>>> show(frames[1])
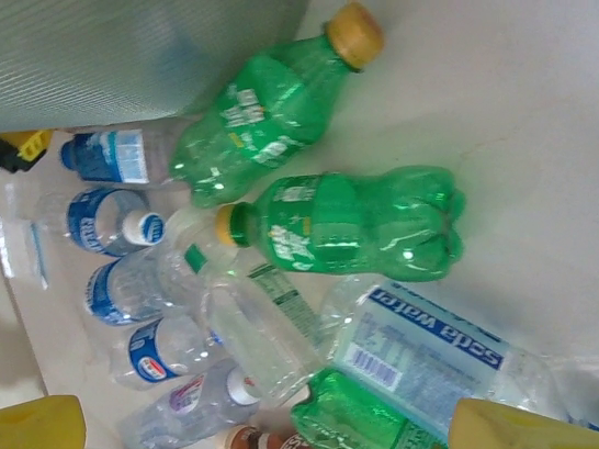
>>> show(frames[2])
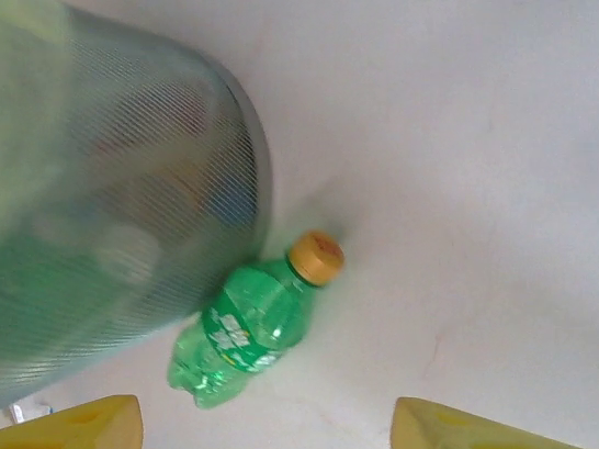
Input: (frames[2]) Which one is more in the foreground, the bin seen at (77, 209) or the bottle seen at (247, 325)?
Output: The bin.
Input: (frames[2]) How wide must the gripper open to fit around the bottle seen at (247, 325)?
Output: 5.8 cm.
